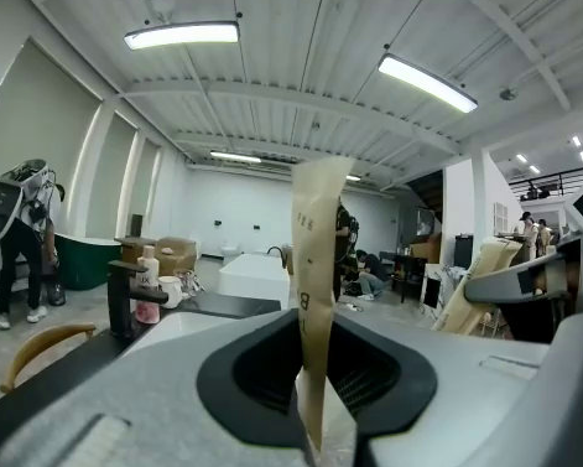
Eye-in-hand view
distance camera point column 134, row 231
Answer:
Measured from the camera, point column 134, row 231 is 3.55 m away.
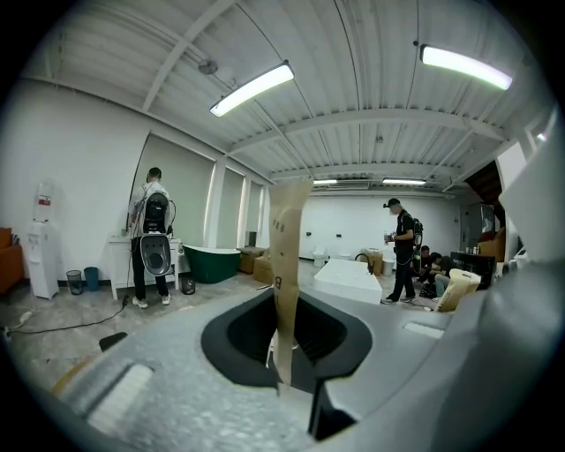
distance camera point column 383, row 266
Answer:
Measured from the camera, point column 383, row 266 is 3.26 m away.
